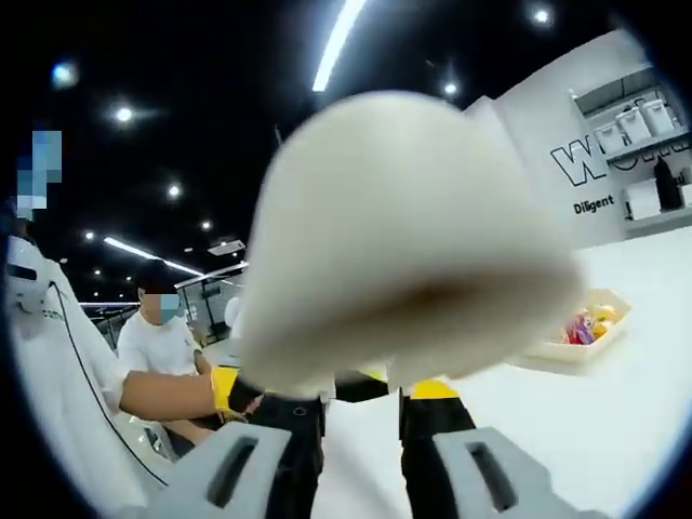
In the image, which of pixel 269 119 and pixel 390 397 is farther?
pixel 269 119

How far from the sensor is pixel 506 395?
189 mm

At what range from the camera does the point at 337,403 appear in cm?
30.0

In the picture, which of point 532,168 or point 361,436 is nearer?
point 361,436

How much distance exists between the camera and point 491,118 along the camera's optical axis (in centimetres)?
189.8

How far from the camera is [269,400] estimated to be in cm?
7.3

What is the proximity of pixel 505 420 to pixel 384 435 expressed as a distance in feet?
0.43

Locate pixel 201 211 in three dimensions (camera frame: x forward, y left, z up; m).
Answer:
(3.063, 2.612, 0.996)

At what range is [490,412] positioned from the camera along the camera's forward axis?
175mm

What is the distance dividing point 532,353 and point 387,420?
204 mm

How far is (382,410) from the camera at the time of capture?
0.838ft

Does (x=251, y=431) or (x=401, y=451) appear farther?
(x=401, y=451)

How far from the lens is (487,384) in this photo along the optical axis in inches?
8.95

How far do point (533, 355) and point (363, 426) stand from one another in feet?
0.77

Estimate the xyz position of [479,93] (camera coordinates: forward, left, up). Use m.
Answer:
(1.949, -1.552, 2.279)

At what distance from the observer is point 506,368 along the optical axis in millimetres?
241

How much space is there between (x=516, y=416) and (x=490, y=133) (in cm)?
289.8
